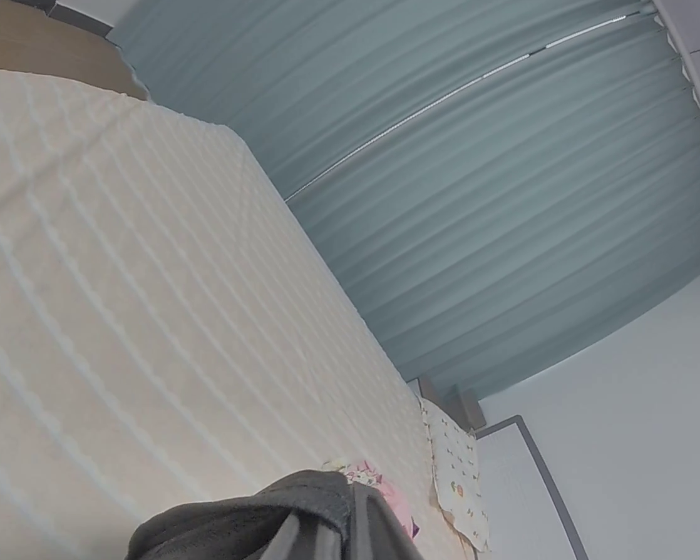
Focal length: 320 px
**What's the distance from my viewpoint to the point at <88, 361>? I need it in feet. Return JSON.**
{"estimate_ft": 1.0}

**Now determine: the point at <566, 507> or the point at <325, 65>, which is farther from the camera? Return JSON.**
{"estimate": "point at <325, 65>"}

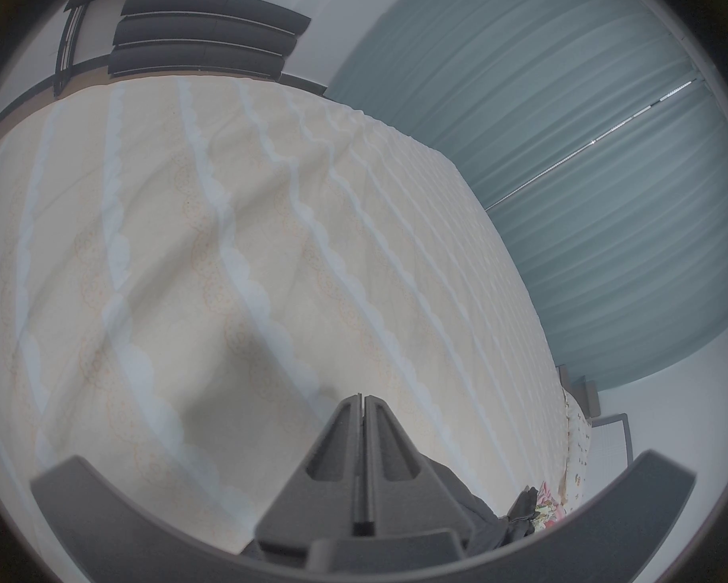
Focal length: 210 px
**What's the distance from my viewpoint to the point at <493, 232>? I need it in feet. Return JSON.**
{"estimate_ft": 2.6}

**Now determine: the point at <258, 240> or the point at <330, 465>, which is farther from the camera? Return JSON.**
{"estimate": "point at <258, 240>"}

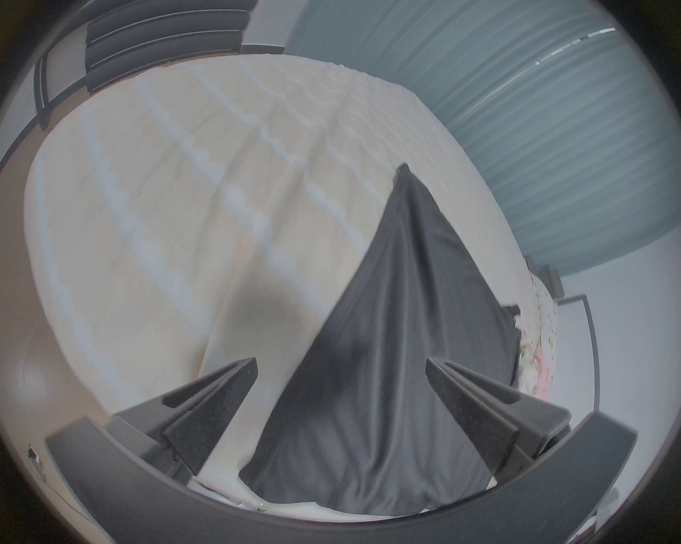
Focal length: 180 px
**What's the distance from my viewpoint to the point at <178, 270>? I need it in feet. Return JSON.**
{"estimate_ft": 0.3}

**Now determine: the point at <290, 349> or the point at <413, 429>, which is farther from the camera? Return JSON.**
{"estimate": "point at <413, 429>"}

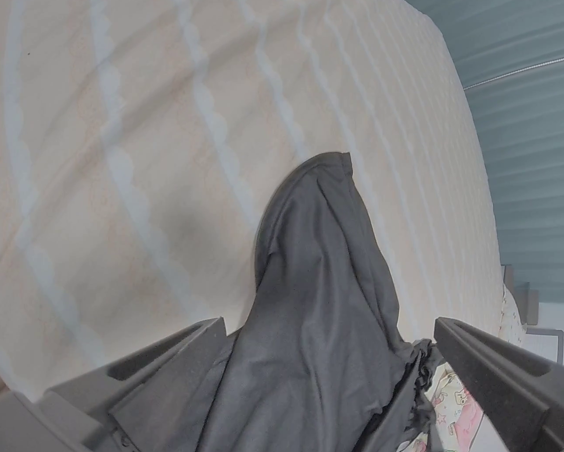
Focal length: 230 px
**What's the distance from my viewpoint to the point at <521, 220>? I need it in feet. Return JSON.**
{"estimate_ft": 3.2}

**Now determine: the point at <458, 54> or the point at <219, 194>, which is farther from the camera? Return JSON.**
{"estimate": "point at <458, 54>"}

